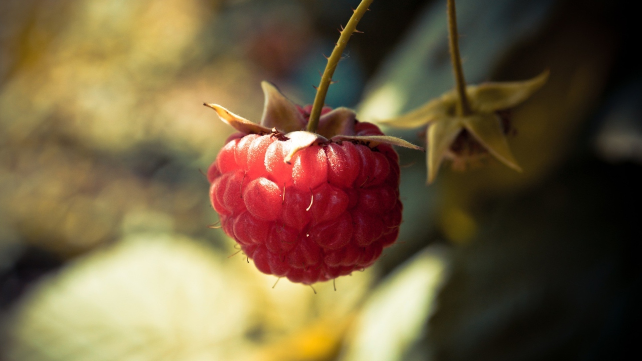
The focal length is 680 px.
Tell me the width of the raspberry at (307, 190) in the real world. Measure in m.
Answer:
0.017 m
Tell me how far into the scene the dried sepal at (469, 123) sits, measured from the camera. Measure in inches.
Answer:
2.9 in
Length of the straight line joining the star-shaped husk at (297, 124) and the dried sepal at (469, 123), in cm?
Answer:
2.0 cm
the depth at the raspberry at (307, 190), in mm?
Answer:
58 mm
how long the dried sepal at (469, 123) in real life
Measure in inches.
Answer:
0.7 in
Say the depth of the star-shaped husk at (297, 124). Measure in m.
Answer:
0.065 m
